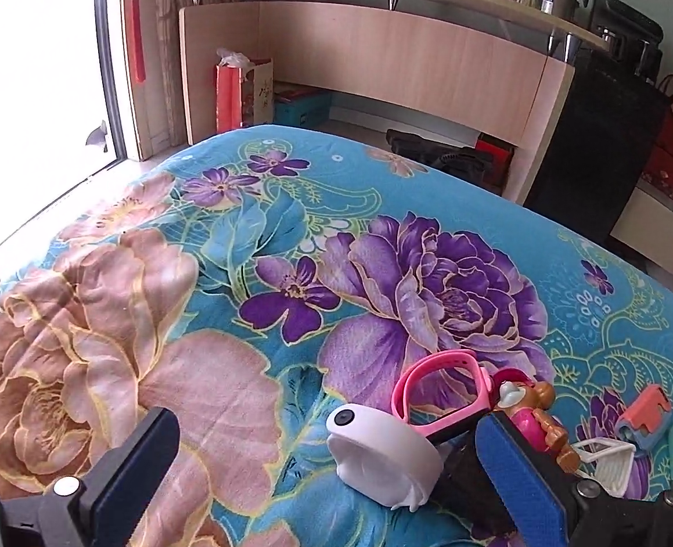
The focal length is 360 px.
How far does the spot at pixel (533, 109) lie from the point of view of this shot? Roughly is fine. 40 inches
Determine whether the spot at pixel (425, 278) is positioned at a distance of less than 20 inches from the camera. yes
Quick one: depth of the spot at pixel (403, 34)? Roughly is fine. 44 inches
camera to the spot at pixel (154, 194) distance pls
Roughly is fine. 12 inches
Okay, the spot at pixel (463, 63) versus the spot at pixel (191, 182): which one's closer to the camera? the spot at pixel (191, 182)
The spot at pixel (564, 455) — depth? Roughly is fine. 5 inches
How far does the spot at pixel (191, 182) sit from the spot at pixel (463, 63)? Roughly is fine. 48 inches
